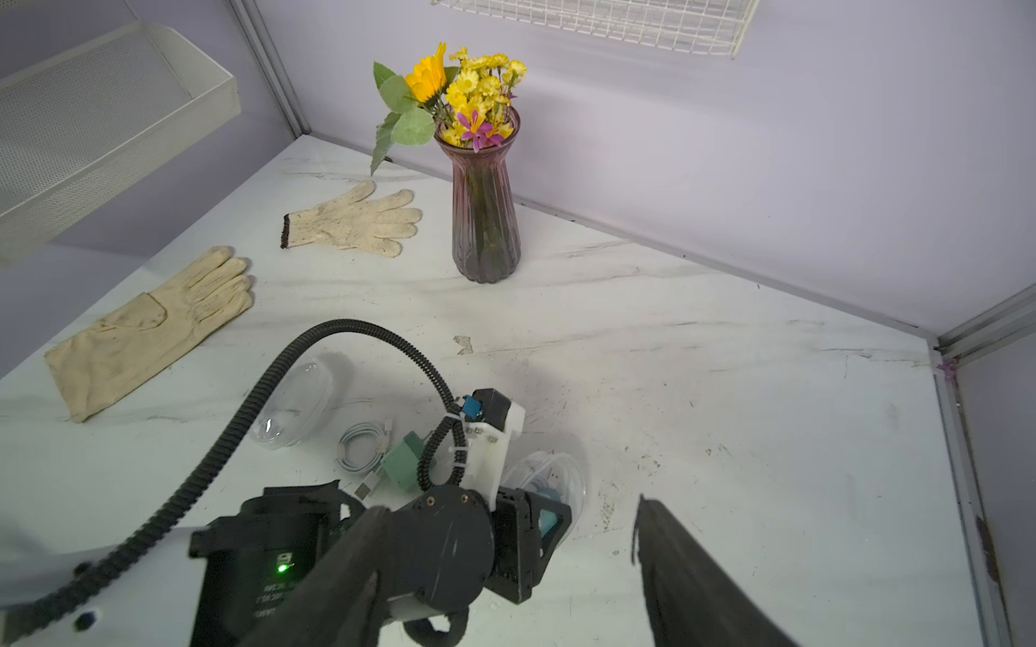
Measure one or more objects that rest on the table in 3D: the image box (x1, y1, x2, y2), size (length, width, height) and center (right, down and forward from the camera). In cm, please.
1. purple glass vase: [435, 109, 521, 283], [9.0, 4.0, 20.1], [-4.1, -11.9, 47.1] cm

